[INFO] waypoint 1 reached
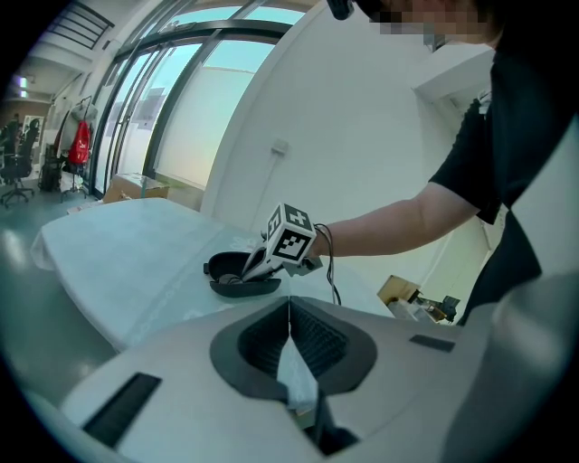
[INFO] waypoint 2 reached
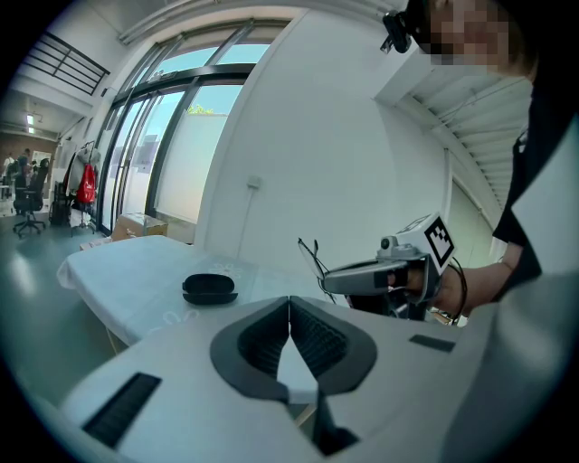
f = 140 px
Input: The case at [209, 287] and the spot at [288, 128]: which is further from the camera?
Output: the spot at [288, 128]
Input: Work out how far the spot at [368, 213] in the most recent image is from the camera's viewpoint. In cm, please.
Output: ~97.0 cm
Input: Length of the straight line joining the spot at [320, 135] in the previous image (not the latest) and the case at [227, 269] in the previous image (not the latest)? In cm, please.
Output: ~90.1 cm
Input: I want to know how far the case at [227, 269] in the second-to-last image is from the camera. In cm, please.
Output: ~32.0 cm
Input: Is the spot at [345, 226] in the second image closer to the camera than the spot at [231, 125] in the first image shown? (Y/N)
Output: N
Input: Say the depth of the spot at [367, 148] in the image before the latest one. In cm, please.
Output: ~77.8 cm
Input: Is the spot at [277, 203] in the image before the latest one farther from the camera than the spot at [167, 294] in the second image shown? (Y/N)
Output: Y
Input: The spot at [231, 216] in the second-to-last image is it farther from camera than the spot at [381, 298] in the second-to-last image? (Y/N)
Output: N
